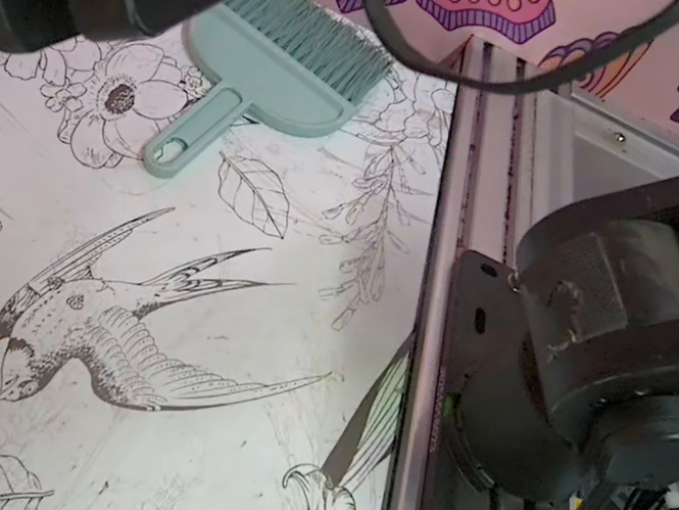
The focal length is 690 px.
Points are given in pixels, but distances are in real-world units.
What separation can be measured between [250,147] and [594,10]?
277mm

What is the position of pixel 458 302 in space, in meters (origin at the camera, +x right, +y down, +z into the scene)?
(0.063, 0.022, 0.385)

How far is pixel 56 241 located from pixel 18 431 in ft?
0.28

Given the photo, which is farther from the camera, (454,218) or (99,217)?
(454,218)

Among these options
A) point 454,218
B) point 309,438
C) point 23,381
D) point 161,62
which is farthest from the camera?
point 454,218

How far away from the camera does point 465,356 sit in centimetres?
36.8

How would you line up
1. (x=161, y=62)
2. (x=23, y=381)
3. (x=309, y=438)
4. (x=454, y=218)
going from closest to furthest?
1. (x=23, y=381)
2. (x=309, y=438)
3. (x=161, y=62)
4. (x=454, y=218)

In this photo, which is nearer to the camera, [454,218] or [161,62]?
[161,62]

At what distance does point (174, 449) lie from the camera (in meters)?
0.29

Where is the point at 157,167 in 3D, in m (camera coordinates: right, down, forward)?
(-0.099, -0.045, 0.359)

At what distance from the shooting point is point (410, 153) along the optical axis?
451 mm

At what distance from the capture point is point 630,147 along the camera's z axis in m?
0.54

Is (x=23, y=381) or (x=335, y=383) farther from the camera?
(x=335, y=383)

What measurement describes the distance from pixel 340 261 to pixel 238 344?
79 mm

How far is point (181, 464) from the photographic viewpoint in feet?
0.96

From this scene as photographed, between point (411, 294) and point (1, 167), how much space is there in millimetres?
225

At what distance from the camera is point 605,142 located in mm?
528

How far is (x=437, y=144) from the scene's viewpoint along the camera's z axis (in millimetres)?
465

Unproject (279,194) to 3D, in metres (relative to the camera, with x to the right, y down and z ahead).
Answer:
(-0.037, -0.033, 0.389)

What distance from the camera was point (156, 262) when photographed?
336mm

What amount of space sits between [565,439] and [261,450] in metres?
0.13

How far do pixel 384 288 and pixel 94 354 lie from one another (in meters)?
0.16

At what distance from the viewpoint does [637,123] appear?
561mm
